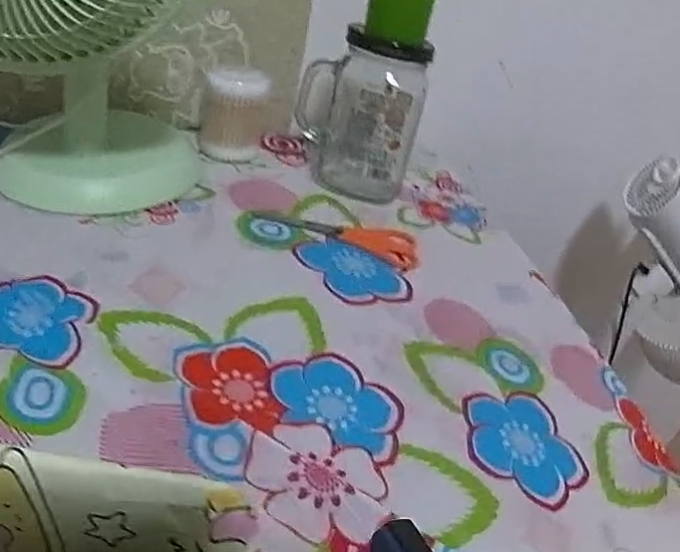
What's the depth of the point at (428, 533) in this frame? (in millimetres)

Approximately 263 mm.

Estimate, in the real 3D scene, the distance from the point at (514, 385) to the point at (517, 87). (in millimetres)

Roughly 430 mm in a straight line.

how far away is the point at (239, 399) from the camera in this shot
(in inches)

Around 11.9 in.

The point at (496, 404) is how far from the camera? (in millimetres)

Close to 352 mm.

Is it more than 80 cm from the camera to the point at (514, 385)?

no

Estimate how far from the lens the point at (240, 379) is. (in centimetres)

It's roughly 31.5 cm from the lens.

